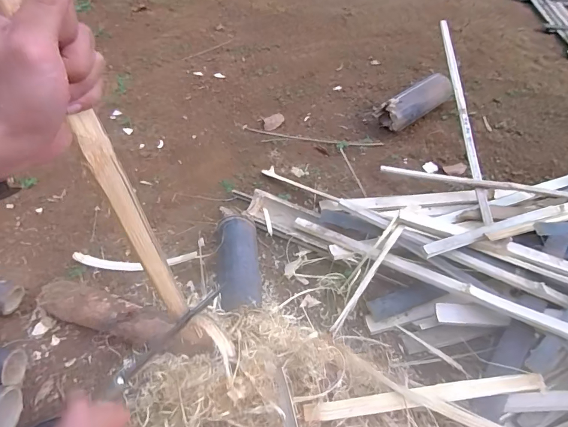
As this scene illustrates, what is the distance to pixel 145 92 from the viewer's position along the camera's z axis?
1257mm

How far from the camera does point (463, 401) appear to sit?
2.052ft

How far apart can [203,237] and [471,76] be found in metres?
1.327

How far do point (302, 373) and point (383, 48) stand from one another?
4.744 ft

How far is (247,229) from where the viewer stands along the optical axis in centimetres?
87.0

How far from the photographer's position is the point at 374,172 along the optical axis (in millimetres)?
1129

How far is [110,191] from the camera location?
0.337 metres

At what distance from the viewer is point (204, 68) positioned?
143.1 cm

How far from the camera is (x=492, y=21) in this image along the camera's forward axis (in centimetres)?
193.2

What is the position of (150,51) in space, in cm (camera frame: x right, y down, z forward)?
(-52.0, -62.7, 144.5)

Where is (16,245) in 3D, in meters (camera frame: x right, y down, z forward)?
(-0.596, 0.071, 0.829)

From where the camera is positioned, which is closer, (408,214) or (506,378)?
(506,378)

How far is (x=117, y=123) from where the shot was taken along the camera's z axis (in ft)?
3.791

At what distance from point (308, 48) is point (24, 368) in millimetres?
1443

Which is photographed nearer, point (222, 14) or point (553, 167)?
point (553, 167)

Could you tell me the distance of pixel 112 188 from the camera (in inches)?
13.28

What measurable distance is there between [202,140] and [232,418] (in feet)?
2.605

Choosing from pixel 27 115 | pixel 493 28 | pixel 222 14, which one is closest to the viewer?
pixel 27 115

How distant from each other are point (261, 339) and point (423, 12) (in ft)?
6.259

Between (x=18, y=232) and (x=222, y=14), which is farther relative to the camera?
(x=222, y=14)

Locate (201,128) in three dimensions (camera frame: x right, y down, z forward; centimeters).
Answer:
(-26.3, -27.0, 118.5)

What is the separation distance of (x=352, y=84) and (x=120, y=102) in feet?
2.735

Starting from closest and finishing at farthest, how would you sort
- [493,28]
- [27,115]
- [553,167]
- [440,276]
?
[27,115] → [440,276] → [553,167] → [493,28]
